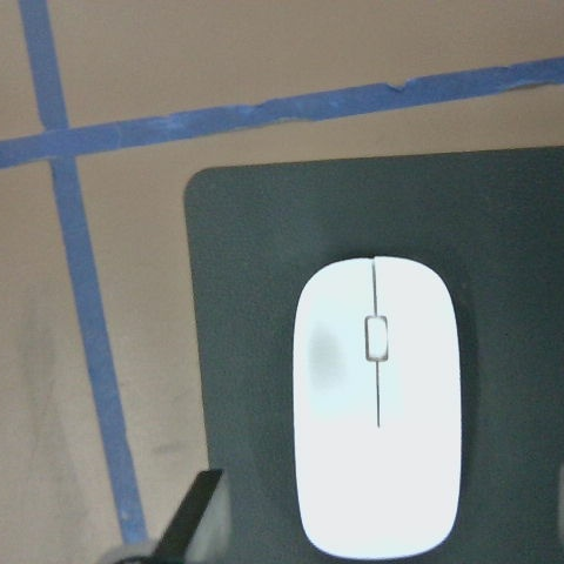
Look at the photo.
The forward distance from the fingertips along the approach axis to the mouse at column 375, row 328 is 5 cm.
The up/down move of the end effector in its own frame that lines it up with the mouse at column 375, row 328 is 4 cm up.
